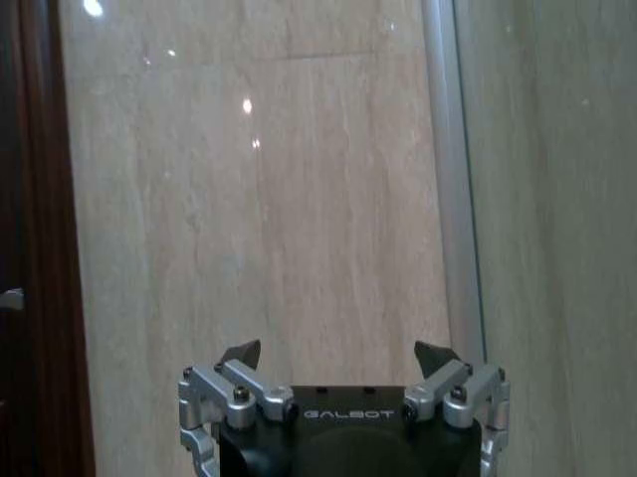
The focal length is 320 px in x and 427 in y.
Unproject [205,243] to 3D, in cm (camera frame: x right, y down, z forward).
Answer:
(-15.3, -0.1, 42.6)

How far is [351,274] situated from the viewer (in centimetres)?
43.5

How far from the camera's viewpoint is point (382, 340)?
434 mm

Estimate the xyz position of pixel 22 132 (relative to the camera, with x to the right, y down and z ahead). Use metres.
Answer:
(-0.377, -0.106, 0.403)

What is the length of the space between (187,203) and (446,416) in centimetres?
38.7

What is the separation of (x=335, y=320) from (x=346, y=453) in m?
0.324

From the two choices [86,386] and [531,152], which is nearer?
[86,386]

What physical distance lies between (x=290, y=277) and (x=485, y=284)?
262 mm

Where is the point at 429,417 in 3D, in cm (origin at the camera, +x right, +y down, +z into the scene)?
(4.3, 5.2, 12.8)

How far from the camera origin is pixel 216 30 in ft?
1.432

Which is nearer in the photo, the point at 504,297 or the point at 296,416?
the point at 296,416

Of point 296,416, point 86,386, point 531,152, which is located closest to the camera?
point 296,416

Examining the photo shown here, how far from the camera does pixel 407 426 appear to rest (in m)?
0.122

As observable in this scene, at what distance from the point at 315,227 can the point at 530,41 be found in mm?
369

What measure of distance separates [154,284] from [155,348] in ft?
0.204

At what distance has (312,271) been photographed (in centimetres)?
43.3

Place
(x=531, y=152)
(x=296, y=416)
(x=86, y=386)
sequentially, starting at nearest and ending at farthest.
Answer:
(x=296, y=416), (x=86, y=386), (x=531, y=152)

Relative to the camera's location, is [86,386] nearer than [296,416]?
No

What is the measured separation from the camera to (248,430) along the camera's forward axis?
0.398 feet

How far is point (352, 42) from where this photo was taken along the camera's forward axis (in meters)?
0.449

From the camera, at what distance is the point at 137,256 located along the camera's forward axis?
420mm

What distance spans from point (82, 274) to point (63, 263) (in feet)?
0.082

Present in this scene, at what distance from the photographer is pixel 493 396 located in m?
0.149
